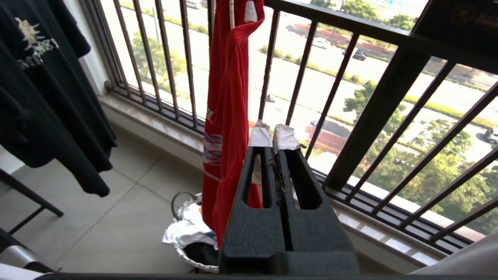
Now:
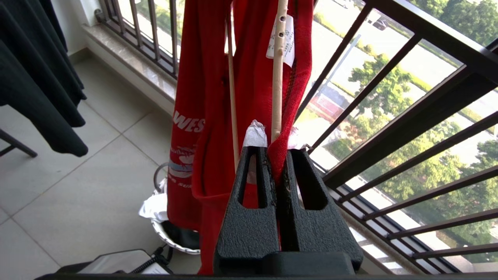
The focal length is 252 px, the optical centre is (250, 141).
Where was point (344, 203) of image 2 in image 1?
[351, 201]
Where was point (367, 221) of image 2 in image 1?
[377, 214]
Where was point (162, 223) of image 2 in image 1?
[184, 248]
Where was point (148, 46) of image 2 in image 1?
[151, 101]
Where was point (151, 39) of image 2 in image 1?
[153, 96]
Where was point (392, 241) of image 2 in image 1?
[406, 228]
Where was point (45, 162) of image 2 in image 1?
[71, 219]
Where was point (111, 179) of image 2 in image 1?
[132, 224]
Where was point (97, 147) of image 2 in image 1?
[116, 198]
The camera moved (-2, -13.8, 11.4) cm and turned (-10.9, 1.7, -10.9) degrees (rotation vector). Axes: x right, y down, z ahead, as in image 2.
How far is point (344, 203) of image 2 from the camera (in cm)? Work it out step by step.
Same point in image 1: (351, 201)
Lens distortion: small
With the camera's turn undone = (351, 201) rotated by (10.9, -1.7, 10.9) degrees = (331, 168)
Shift in y = 168 − 203 = -35 px
Pixels from centre = 168 − 141 = 27 px
Depth = (focal length × move down − pixels from centre × move ahead) / shift = (252 × (-13.8) − 27 × 11.4) / (-35) = (-3477.6 − 307.8) / (-35) = -3785.4 / (-35) = 108.2 cm
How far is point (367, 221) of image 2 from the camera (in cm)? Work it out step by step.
Same point in image 1: (377, 214)
Lens distortion: small
With the camera's turn undone = (377, 214) rotated by (10.9, -1.7, 10.9) degrees = (352, 184)
Shift in y = 184 − 221 = -37 px
Pixels from centre = 184 − 141 = 43 px
Depth = (focal length × move down − pixels from centre × move ahead) / shift = (252 × (-13.8) − 43 × 11.4) / (-37) = (-3477.6 − 490.2) / (-37) = -3967.8 / (-37) = 107.2 cm
